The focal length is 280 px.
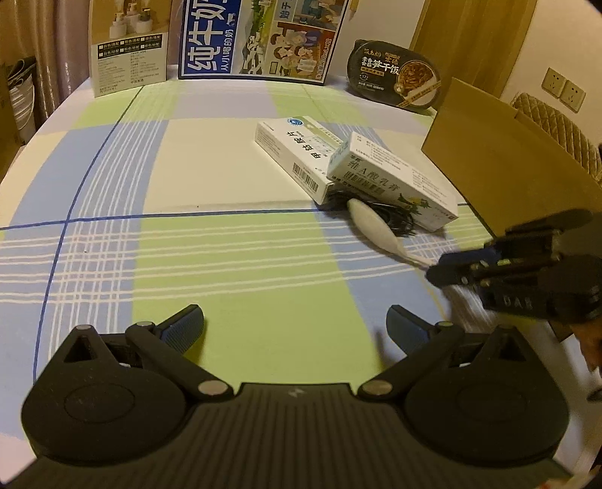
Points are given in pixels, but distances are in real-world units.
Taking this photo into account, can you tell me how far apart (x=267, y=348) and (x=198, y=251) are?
84 mm

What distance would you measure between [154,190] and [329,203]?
0.510ft

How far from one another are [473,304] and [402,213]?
10.5cm

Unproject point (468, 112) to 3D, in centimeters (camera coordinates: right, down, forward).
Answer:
(22.1, -16.3, 28.5)

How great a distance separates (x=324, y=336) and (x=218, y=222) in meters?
0.116

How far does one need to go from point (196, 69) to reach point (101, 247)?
37.8cm

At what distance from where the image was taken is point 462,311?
19.9 cm

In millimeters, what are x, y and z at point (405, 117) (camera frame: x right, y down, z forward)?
(211, -238, 482)

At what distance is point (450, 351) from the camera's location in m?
0.073

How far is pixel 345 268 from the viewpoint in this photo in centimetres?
20.8

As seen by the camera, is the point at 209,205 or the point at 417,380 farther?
the point at 209,205

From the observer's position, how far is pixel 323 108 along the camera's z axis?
1.346 ft

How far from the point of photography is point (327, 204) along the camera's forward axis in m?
0.246

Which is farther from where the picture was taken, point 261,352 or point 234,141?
point 234,141

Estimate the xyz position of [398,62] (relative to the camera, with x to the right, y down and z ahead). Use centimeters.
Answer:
(20.3, -35.3, 45.2)

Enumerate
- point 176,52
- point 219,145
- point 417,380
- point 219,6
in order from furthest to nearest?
point 176,52
point 219,6
point 219,145
point 417,380

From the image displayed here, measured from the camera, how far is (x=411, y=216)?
0.795 feet

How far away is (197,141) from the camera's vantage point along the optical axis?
281 mm

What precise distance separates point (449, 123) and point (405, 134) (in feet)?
0.327

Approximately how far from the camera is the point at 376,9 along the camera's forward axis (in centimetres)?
63.3

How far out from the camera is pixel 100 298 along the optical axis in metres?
0.147

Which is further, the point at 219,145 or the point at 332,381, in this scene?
the point at 219,145

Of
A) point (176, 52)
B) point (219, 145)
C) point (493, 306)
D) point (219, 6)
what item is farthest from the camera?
point (176, 52)
